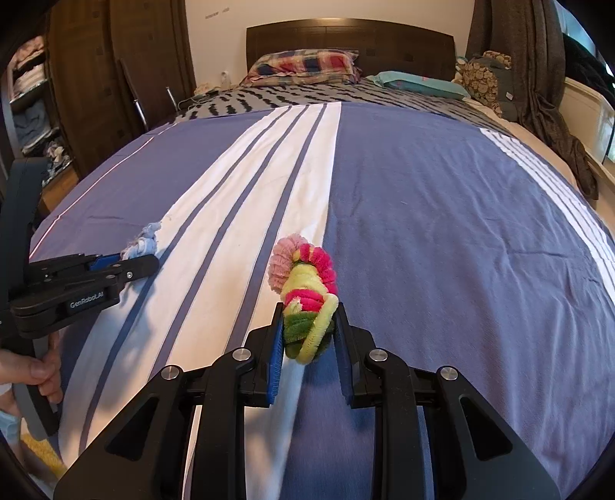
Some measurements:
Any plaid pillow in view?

yep

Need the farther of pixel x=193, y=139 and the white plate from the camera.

No white plate in view, so I can't say.

